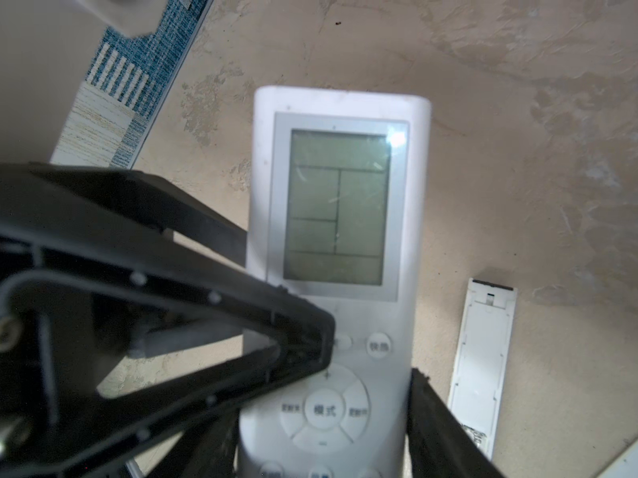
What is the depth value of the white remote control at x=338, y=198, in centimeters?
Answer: 7.7
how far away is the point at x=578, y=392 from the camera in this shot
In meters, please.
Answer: 0.172
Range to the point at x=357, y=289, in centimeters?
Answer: 7.9
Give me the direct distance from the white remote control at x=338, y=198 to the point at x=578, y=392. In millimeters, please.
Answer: 215
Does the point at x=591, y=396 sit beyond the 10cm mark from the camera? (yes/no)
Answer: Yes
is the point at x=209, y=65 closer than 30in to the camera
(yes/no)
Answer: Yes
